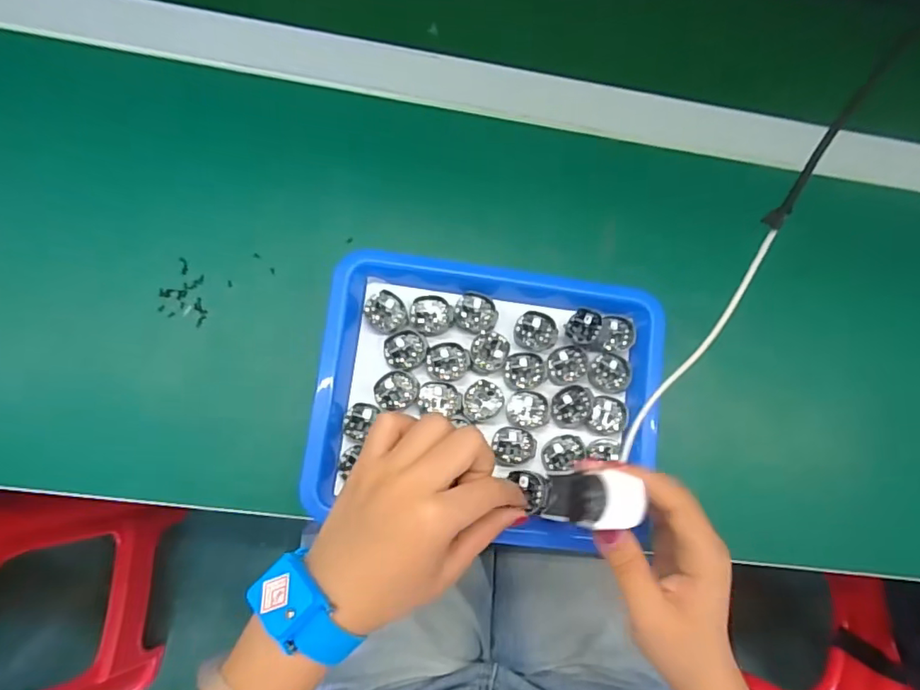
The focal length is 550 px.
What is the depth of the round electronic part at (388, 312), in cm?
36.6
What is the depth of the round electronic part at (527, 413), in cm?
36.8
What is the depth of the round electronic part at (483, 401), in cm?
36.6
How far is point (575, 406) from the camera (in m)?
0.366
